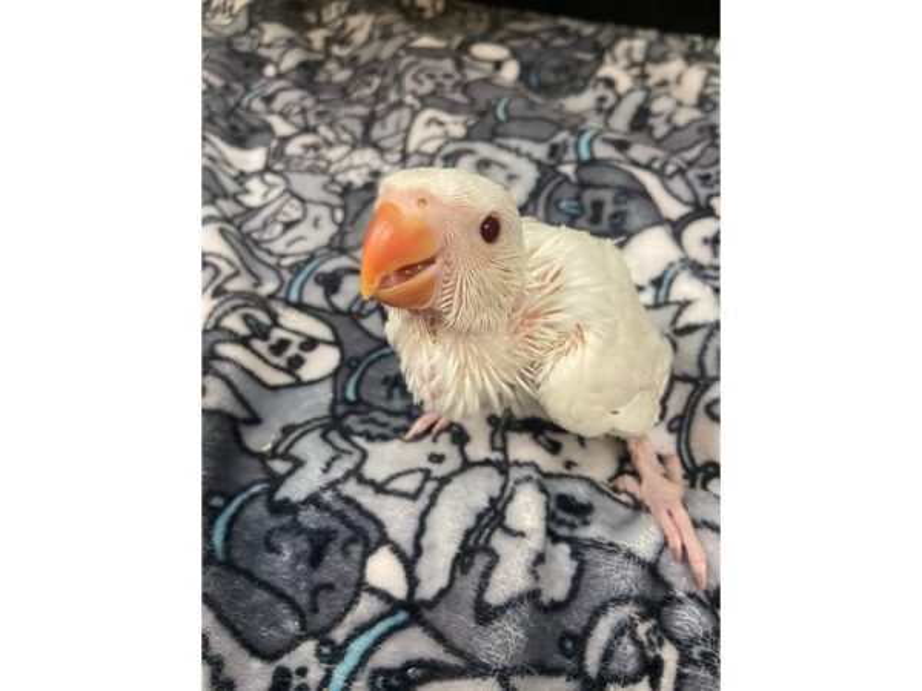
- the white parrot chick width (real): 74 mm
